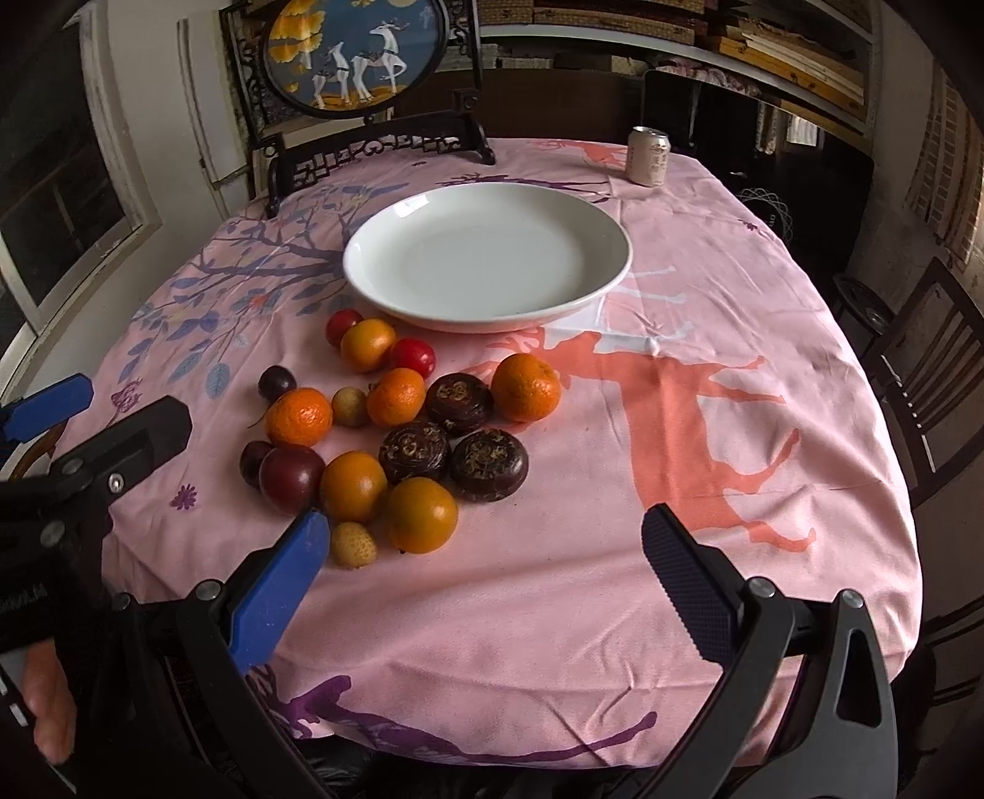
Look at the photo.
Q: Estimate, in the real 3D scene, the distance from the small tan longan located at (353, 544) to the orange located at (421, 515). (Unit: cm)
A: Looks like 3.8 cm.
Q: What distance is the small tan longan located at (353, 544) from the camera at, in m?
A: 0.166 m, roughly.
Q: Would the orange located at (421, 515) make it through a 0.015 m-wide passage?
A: no
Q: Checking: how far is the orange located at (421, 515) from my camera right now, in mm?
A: The camera is 168 mm from the orange located at (421, 515).
